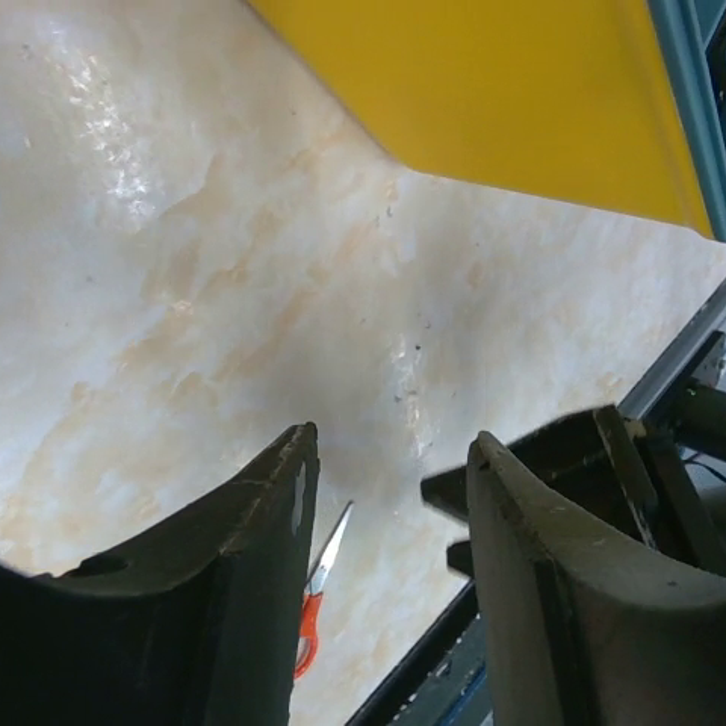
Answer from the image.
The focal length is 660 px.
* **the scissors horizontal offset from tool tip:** Left: 0.027 meters
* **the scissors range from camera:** 0.306 meters
